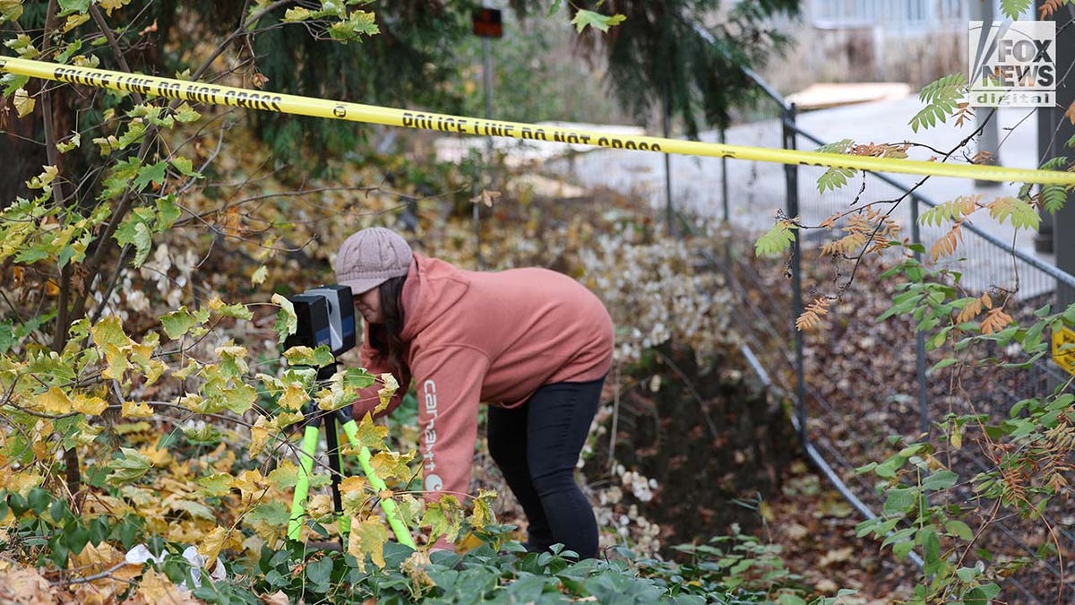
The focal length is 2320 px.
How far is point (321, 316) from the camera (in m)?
6.652
